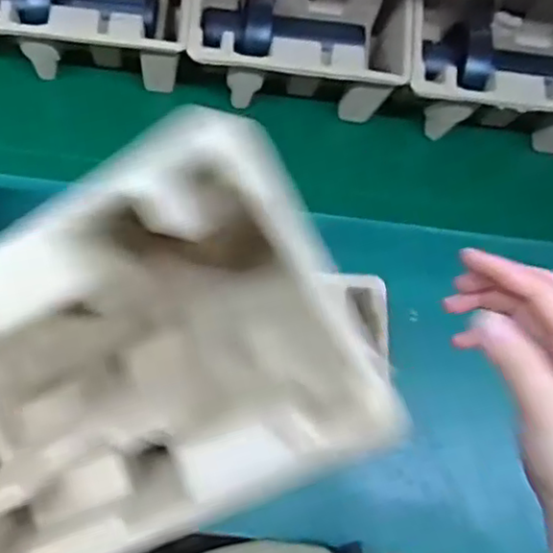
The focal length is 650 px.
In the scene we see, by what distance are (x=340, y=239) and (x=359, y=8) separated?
10.10 inches

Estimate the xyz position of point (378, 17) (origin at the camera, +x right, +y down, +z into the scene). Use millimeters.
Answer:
(105, -281, 739)

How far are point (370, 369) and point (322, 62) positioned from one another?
47.2cm

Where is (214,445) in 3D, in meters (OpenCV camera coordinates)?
(-0.028, 0.072, 0.273)

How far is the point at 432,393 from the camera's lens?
0.81 metres

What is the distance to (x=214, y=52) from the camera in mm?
647

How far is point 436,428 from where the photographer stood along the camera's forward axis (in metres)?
0.80

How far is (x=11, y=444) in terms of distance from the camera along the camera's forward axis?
1.066ft

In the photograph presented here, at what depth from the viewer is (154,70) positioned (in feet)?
2.28

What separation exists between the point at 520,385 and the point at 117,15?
1.678 feet

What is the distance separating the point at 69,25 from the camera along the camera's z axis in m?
0.63

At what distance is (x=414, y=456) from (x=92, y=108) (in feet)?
1.73

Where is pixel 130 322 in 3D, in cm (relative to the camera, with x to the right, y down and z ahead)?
(-8.5, 2.6, 36.3)

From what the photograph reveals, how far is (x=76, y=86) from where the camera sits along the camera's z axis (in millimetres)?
748

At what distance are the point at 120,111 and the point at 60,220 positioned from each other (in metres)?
0.56

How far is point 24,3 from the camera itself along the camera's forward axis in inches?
24.95

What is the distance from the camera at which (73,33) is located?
2.051ft

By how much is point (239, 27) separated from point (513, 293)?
430 mm
